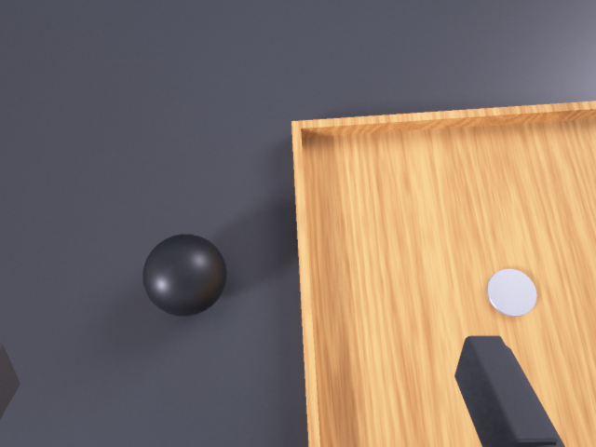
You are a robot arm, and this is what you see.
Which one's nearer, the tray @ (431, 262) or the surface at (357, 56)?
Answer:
The tray @ (431, 262)
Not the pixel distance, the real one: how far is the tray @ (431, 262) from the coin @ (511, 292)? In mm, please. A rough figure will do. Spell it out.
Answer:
Forty-one millimetres
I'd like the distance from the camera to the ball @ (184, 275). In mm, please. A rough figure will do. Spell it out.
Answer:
Two hundred nine millimetres
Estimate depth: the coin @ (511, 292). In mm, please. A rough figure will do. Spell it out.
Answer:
Two hundred thirty-four millimetres
